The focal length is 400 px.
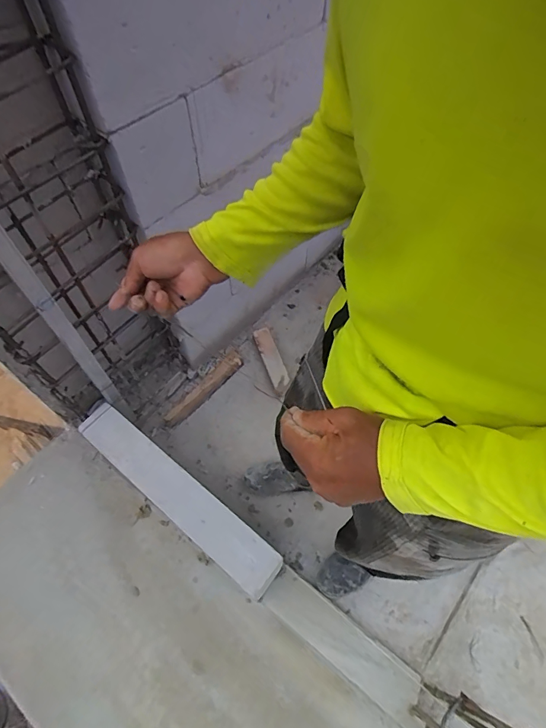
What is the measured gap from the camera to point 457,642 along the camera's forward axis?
0.993 metres

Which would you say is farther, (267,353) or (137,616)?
(267,353)

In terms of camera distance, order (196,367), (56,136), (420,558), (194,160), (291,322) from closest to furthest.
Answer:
(420,558), (56,136), (194,160), (196,367), (291,322)

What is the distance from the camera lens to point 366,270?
0.279 meters

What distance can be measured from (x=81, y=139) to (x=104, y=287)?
359mm

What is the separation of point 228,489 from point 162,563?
0.258 m

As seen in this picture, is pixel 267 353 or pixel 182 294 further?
pixel 267 353

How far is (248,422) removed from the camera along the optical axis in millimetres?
1295

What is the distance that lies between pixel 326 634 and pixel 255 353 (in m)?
0.845

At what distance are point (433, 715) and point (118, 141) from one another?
134.6cm

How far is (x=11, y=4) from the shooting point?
1.913 feet

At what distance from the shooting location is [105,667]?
3.205 ft

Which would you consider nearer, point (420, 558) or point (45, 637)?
point (420, 558)

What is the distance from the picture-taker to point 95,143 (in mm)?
655

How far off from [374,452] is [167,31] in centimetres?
71.2

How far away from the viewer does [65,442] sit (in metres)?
1.280

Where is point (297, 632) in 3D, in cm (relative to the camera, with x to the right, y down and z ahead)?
(6.0, 65.5, 99.1)

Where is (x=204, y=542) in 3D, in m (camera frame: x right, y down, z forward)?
(-0.155, 0.401, 0.910)

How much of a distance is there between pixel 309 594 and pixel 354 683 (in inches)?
8.09

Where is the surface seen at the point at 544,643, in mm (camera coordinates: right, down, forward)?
(660, 679, 990)

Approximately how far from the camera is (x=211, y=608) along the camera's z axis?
1.036 meters

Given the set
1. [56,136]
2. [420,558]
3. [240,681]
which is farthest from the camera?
[240,681]

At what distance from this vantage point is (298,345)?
4.823 feet
